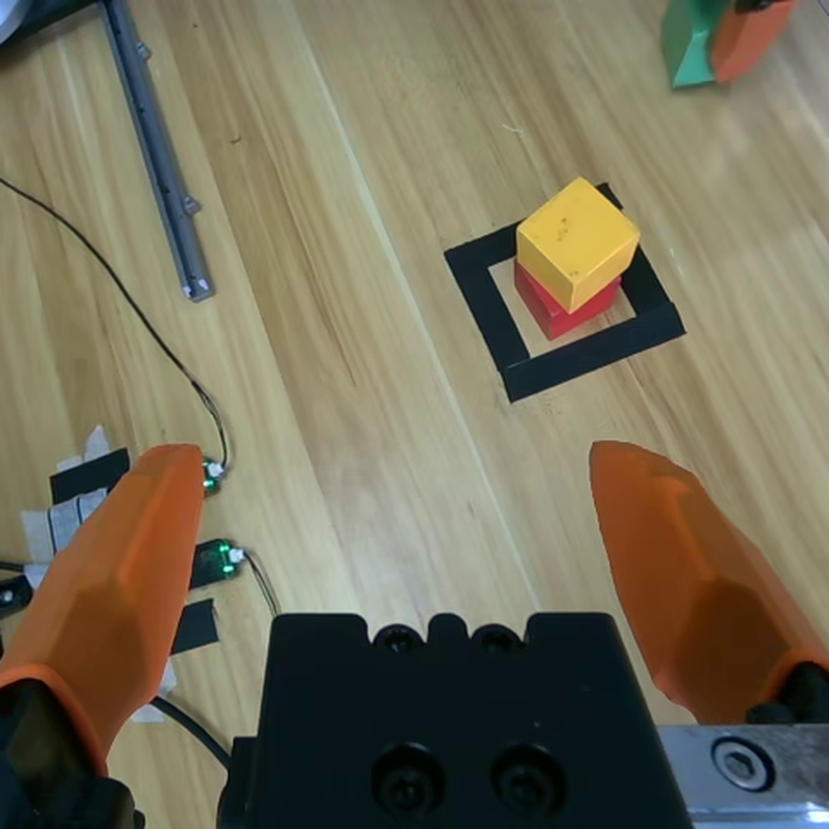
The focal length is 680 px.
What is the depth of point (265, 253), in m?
0.432
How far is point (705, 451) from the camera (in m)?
0.354
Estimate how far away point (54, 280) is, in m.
0.461
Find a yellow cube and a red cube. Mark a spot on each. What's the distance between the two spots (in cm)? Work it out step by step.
Yellow cube: pixel (575, 242), depth: about 30.8 cm
Red cube: pixel (550, 315), depth: about 35.0 cm
Difference in the image plane: about 2.6 cm
Depth difference = 35.0 - 30.8 = 4.2 cm
Straight-line distance = sqrt(difference in the image plane^2 + depth difference^2) = sqrt(2.6^2 + 4.2^2) = 4.9 cm
